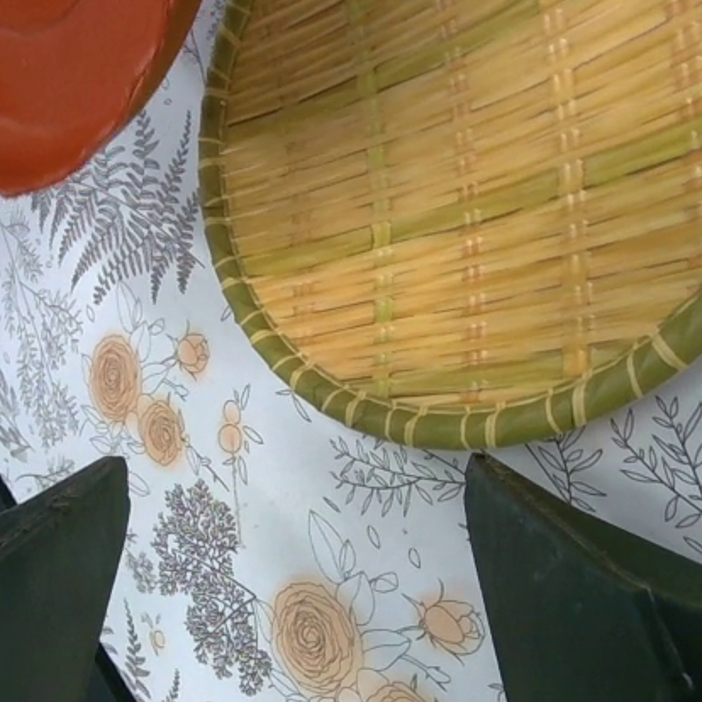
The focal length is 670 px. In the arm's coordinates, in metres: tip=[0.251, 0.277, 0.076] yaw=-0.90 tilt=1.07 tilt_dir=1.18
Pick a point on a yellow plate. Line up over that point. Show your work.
Yellow plate: pixel (523, 192)
Where the gripper would land: (437, 451)
Gap right in the image: about 0.032 m
Gap up in the image: about 0.068 m
Image right, in the arm's axes = (cos(yaw), sin(yaw)) = (cos(-0.90), sin(-0.90)) = (0.622, -0.783)
Image up, in the arm's axes = (-sin(yaw), cos(yaw)) = (0.783, 0.622)
Move = gap right * image right + gap up * image up = 0.032 * (0.622, -0.783) + 0.068 * (0.783, 0.622) = (0.073, 0.017) m
New position = tip + move = (0.251, 0.277) + (0.073, 0.017) = (0.324, 0.294) m
Length of the move = sqrt(0.073^2 + 0.017^2) = 0.075 m
Lined up before moving (within 0.02 m)? 0.075 >= 0.02, so no
